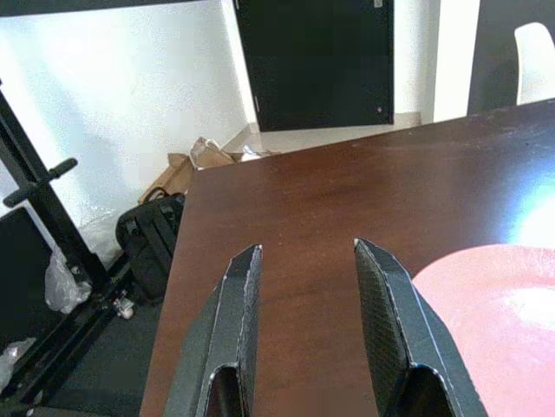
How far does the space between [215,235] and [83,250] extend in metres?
0.904

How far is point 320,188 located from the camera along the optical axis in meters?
0.503

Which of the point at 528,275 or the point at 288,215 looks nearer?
the point at 528,275

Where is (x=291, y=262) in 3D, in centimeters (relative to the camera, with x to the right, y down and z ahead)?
(1.2, 5.6, 36.1)

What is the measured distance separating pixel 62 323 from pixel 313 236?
41.13 inches

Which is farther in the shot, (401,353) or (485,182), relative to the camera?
(485,182)

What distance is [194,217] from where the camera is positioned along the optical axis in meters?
0.493

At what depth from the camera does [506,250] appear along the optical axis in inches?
11.64

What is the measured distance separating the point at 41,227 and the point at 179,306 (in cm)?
104.9

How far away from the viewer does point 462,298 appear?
0.901ft

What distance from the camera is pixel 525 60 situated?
114.6cm

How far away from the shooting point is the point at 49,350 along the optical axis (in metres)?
1.037

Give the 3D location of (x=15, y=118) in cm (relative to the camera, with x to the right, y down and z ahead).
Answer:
(-68.6, -22.9, 91.0)

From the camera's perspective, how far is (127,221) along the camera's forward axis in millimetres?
1233

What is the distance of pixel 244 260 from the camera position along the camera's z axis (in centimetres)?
9.6

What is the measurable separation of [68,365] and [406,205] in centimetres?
108.5

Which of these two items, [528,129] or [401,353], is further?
[528,129]

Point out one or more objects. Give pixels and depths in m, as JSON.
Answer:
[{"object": "plate", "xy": [494, 321], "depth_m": 0.256}]
